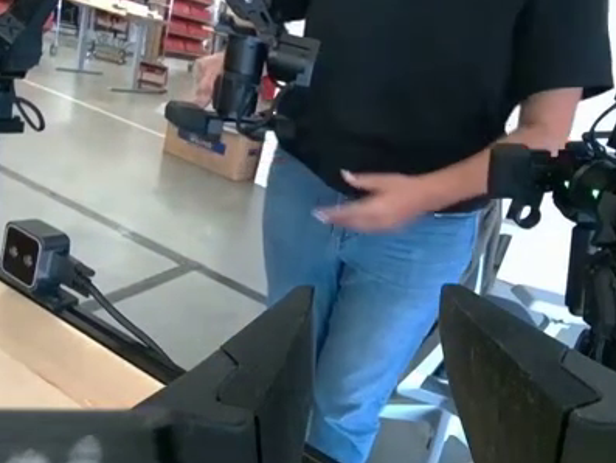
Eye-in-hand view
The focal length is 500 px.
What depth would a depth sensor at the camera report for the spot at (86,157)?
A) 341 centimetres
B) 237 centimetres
A
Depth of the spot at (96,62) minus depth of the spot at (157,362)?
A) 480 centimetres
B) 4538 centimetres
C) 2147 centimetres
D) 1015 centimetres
A
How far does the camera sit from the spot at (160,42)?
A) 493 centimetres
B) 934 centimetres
A
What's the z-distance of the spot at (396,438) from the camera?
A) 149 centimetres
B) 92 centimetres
A
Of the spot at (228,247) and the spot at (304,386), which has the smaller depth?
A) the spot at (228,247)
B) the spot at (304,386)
B
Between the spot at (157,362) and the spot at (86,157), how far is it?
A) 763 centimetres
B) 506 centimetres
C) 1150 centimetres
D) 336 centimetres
D
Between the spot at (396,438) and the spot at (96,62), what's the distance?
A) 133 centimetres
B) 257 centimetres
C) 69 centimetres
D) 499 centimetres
D
